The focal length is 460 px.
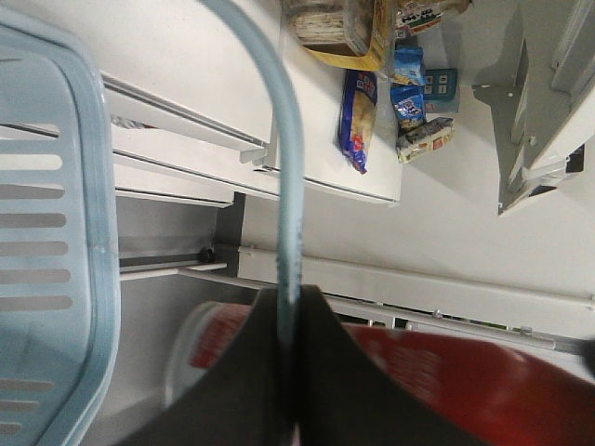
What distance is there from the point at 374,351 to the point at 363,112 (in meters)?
0.69

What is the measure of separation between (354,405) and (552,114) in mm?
400

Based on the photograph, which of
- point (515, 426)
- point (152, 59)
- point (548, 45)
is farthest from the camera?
point (548, 45)

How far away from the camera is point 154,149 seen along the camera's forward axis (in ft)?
2.64

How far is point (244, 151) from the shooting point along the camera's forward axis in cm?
52.7

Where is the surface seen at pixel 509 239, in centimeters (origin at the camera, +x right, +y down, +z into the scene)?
(66.4, 10.6, 137.3)

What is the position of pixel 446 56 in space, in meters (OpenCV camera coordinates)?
(0.382, -0.352, 1.099)

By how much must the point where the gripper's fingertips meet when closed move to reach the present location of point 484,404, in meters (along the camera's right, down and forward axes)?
(0.053, 0.024, 0.003)

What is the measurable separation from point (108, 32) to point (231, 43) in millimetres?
172

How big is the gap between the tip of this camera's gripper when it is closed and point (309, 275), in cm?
152.7

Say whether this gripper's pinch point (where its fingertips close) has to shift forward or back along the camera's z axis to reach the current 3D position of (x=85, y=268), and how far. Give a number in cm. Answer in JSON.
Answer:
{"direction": "forward", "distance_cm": 15.4}

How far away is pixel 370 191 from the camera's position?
99.8cm

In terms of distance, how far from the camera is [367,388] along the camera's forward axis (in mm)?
72

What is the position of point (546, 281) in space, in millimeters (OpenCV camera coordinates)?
(748, 224, 1332)

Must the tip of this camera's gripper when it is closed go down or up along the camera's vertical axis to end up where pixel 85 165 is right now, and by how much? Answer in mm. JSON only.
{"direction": "up", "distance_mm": 52}

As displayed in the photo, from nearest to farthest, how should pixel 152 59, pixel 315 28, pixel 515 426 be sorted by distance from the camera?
pixel 515 426
pixel 152 59
pixel 315 28

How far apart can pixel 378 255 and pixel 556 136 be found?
48.58 inches

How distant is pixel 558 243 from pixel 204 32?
4.166 ft

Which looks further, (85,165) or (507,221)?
(507,221)

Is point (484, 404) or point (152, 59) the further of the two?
point (152, 59)

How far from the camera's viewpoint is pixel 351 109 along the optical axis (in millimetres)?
752

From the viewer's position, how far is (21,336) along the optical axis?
29.3 centimetres

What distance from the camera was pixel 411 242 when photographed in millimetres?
1485

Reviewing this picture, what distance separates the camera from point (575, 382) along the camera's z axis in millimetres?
127

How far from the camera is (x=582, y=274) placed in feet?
4.25

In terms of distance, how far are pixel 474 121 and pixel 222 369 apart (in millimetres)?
1488

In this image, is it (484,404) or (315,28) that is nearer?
(484,404)
